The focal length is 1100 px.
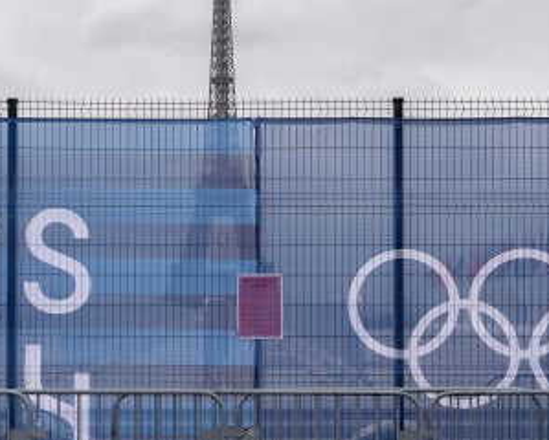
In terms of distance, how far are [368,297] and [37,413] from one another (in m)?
2.37

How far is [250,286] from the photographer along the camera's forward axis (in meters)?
7.47

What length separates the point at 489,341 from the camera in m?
7.54

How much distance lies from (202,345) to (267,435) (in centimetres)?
74

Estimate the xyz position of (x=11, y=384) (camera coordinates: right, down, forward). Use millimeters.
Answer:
(-1785, 1117, 7359)

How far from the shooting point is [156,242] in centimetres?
751

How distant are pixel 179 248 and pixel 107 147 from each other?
86 cm

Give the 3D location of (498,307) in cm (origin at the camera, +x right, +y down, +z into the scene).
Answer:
(152, 60, 756)

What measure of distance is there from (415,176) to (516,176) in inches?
27.4

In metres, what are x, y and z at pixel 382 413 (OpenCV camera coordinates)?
(0.72, 1.29, 7.35)

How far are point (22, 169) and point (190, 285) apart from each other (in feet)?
4.60

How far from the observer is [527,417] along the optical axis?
7.46 metres

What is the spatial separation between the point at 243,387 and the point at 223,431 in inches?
18.6

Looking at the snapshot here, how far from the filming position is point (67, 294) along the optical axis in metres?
7.44

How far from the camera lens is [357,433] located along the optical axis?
23.9ft

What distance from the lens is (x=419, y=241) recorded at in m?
7.59

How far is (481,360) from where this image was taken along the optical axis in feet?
24.7

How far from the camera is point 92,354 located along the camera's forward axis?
7.42 metres
